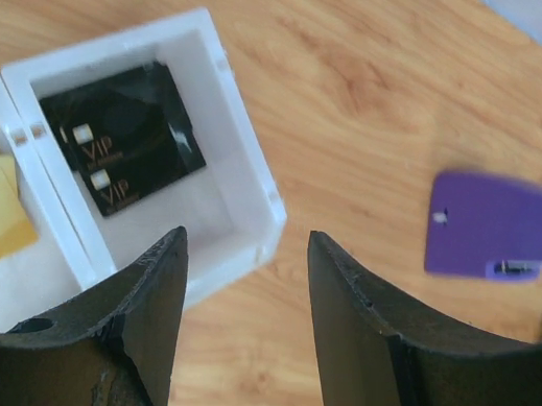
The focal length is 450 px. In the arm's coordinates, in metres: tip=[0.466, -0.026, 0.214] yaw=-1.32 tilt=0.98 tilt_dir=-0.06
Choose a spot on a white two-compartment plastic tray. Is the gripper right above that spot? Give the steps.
White two-compartment plastic tray: pixel (222, 201)
Going straight down, the gripper lands at: (132, 214)
Error right in the image ≈ 0.071 m
Error up in the image ≈ 0.010 m
Image right, in the arm's axes = (cos(yaw), sin(yaw)) = (cos(-1.32), sin(-1.32)) = (0.248, -0.969)
Image up, in the arm's axes = (-sin(yaw), cos(yaw)) = (0.969, 0.248)
Move = error right · image right + error up · image up = 0.071 · (0.248, -0.969) + 0.010 · (0.969, 0.248) = (0.027, -0.066) m
New position = tip + move = (0.466, -0.026) + (0.027, -0.066) = (0.493, -0.092) m
Distance to move = √(0.027² + (-0.066)²) = 0.071 m
Lined up (within 0.02 m)? 0.071 ≥ 0.02, so no
